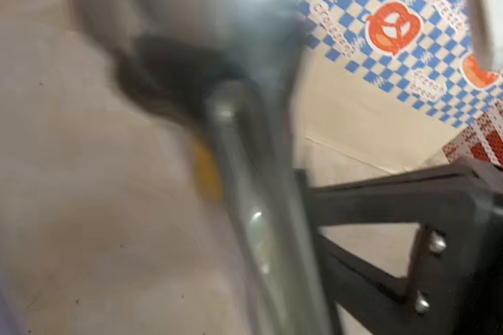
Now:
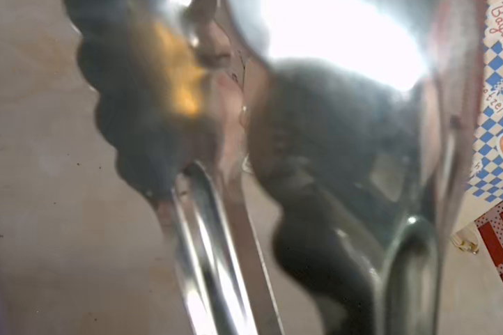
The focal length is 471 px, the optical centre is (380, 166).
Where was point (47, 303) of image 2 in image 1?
[19, 209]
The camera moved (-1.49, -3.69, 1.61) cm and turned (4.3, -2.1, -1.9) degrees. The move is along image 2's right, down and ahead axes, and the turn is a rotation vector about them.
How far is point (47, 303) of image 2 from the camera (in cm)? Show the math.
Same point in image 1: (19, 209)
Lens distortion: small, but non-square pixels can throw off triangulation
Depth by eye ≈ 28.2 cm
